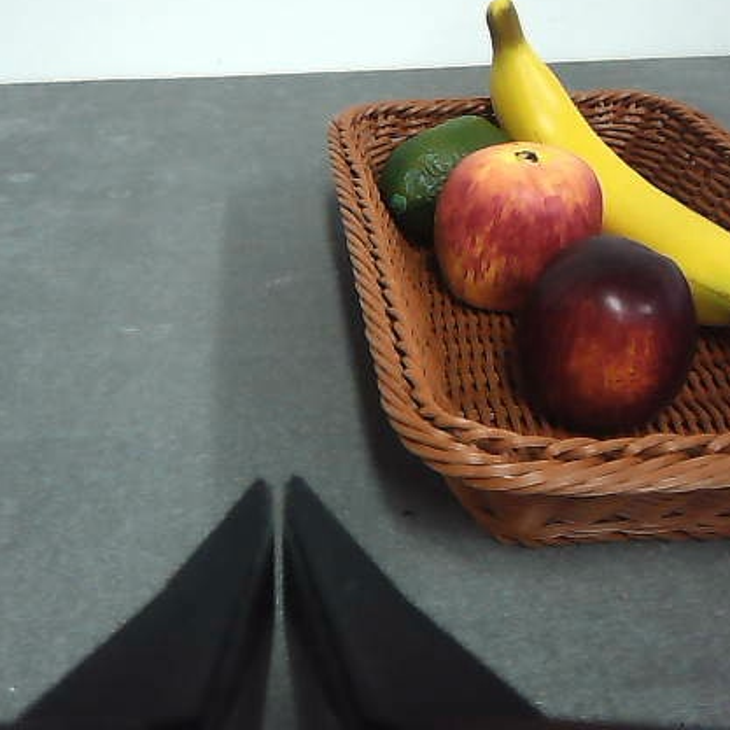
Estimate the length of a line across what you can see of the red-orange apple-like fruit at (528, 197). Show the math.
Real span ≈ 7.3 cm
Endpoints: (444, 275), (574, 155)
Apparent span = √((574 − 444)² + (275 − 155)²) = 177 px
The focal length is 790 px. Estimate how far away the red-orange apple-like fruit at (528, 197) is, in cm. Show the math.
Depth = focal length × real span ÷ apparent span = 790 × 7.3 ÷ 177 = 32.6 cm
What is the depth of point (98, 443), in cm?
30.8
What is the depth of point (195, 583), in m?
0.090
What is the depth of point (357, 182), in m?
0.362
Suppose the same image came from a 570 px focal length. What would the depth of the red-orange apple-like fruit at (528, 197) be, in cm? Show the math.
Depth = focal length × real span ÷ apparent span = 570 × 7.3 ÷ 177 = 23.5 cm
